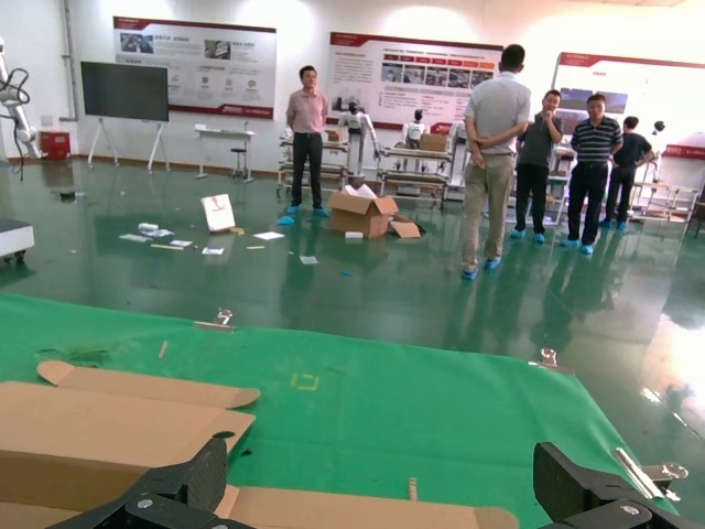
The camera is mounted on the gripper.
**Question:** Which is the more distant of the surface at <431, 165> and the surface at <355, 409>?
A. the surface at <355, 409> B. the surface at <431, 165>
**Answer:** B.

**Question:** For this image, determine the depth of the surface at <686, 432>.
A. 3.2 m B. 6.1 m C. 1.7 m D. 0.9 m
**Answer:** C.

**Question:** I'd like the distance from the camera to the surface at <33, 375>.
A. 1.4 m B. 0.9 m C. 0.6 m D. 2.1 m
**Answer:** C.

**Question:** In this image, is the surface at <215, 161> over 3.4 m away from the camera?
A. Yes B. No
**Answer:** A.

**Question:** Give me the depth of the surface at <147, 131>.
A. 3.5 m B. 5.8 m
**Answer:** B.

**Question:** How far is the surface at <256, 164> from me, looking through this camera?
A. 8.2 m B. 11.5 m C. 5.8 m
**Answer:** C.

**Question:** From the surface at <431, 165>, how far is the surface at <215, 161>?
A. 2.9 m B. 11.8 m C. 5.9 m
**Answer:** A.

